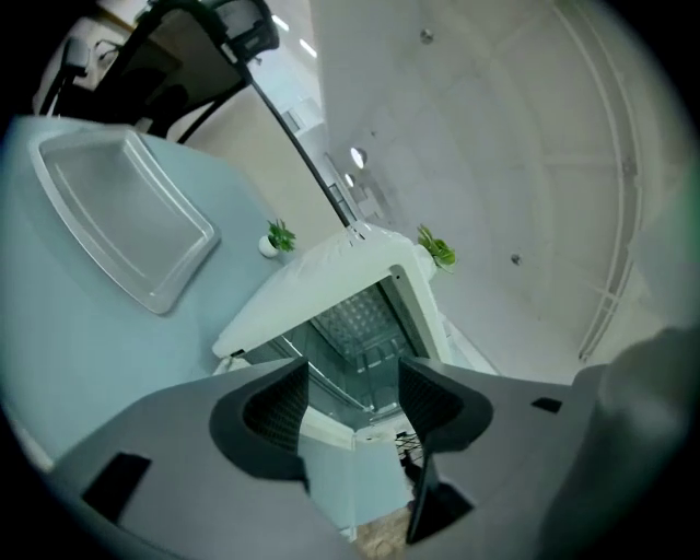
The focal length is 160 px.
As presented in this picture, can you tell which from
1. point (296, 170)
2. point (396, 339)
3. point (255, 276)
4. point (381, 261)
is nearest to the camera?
point (381, 261)

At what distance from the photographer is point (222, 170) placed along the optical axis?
1.303 ft

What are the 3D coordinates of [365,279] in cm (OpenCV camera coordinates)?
(1.1, 0.2, 14.1)

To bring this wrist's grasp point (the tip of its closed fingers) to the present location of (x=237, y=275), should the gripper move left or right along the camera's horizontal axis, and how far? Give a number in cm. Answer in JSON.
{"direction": "left", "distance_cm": 23.8}

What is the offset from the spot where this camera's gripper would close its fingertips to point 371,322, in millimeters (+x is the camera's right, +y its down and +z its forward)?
(46, 77, 359)

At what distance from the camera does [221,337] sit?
16.6 cm

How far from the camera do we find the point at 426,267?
0.225m

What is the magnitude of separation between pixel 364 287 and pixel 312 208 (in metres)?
0.635

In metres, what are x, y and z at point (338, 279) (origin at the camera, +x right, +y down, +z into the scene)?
(-0.012, 0.002, 0.137)

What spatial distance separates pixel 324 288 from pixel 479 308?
13.816 ft

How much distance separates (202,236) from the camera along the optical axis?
0.784 feet

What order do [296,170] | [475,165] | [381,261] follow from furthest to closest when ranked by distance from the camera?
[475,165]
[296,170]
[381,261]

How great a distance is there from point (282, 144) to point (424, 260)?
0.743 meters

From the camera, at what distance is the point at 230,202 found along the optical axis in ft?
1.231

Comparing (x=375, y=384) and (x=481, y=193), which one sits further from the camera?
(x=481, y=193)

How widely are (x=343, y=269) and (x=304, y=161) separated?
0.691 m

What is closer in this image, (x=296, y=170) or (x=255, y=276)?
(x=255, y=276)

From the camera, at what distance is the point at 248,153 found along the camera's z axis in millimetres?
544

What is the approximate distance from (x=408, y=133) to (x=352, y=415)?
14.084 ft

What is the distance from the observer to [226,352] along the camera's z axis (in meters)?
0.156

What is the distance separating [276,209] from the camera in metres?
0.651

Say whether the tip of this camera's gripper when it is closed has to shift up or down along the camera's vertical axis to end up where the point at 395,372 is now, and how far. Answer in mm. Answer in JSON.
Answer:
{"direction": "down", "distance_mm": 187}

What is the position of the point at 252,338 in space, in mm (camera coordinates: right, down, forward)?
(-105, 64, 152)

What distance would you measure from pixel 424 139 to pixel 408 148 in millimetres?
543

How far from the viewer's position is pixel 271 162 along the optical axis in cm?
57.6

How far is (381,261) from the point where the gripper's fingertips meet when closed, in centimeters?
7.2

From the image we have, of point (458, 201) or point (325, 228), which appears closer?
point (325, 228)
